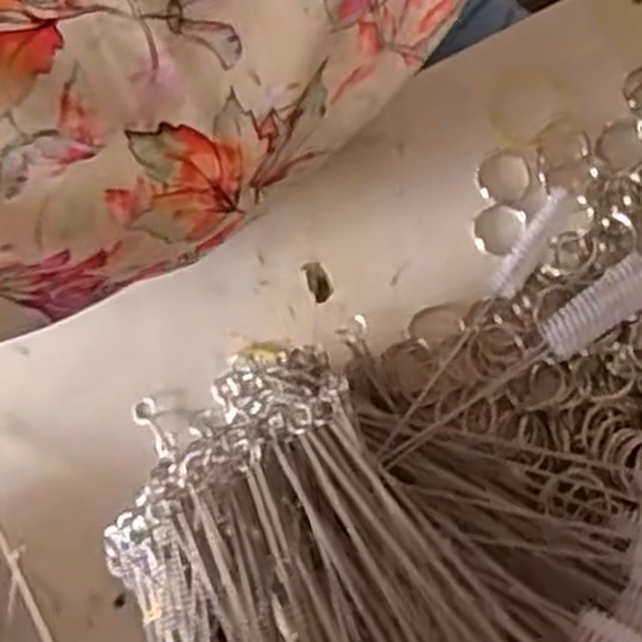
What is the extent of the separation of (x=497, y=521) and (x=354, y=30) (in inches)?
7.03

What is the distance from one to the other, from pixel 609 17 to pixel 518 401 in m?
0.20

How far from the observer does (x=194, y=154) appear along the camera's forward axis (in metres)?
0.28

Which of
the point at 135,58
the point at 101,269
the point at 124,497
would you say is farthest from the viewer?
the point at 124,497

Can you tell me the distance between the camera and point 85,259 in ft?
0.92

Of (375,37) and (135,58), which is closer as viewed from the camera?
(135,58)

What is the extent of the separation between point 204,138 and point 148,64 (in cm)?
3.1

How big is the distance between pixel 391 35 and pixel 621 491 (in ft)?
0.61

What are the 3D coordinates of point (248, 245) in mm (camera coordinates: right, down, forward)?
(-31, -33, 412)

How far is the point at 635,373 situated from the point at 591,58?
15.6 centimetres

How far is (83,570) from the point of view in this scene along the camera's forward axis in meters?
0.39

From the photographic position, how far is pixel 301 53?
26.9 centimetres

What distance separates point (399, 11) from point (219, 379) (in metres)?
0.18

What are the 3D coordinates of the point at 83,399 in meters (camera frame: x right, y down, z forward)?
(-0.097, 0.031, 0.405)

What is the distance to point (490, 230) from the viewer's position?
40.7 centimetres

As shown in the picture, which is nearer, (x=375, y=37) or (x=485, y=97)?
(x=375, y=37)

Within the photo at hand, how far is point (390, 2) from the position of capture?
0.28 metres

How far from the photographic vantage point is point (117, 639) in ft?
1.24

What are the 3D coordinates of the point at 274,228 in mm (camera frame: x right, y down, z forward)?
(-20, -41, 412)

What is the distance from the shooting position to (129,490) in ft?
1.30

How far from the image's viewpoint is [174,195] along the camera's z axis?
289mm

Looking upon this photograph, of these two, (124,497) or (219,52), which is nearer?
(219,52)

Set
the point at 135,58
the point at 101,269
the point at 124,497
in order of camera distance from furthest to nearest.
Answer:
the point at 124,497 > the point at 101,269 > the point at 135,58
